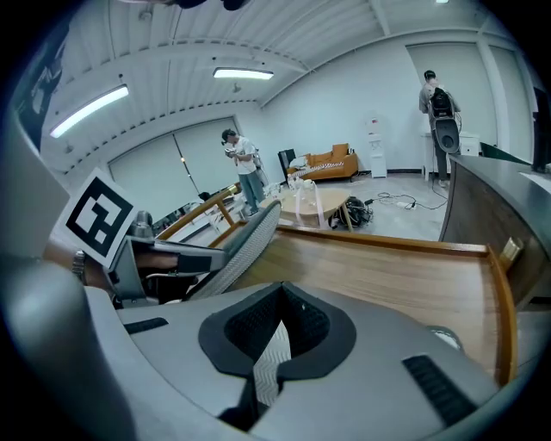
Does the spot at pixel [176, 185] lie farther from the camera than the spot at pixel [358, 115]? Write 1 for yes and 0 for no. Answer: 1
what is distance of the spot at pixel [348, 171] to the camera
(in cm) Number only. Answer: 234
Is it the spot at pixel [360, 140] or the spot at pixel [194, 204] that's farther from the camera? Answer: spot at pixel [194, 204]
